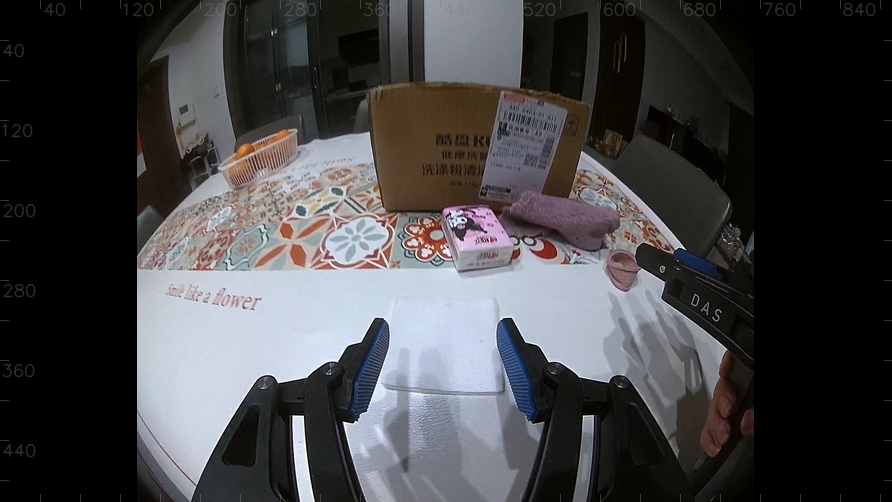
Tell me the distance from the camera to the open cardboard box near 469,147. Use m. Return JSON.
{"value_m": 0.220}
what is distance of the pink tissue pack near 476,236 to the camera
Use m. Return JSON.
{"value_m": 0.206}
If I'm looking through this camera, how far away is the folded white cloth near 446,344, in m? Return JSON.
{"value_m": 0.164}
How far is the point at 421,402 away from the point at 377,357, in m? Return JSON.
{"value_m": 0.059}
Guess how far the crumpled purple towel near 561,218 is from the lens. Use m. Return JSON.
{"value_m": 0.219}
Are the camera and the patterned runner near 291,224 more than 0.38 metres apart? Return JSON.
{"value": false}
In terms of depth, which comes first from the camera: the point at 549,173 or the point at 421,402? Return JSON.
{"value": "point at 421,402"}
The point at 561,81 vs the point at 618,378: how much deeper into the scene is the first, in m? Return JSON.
{"value_m": 2.098}
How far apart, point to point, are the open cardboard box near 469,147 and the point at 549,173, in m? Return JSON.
{"value_m": 0.096}
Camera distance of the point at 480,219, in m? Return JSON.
{"value_m": 0.224}
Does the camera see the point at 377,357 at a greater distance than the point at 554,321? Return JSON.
{"value": false}
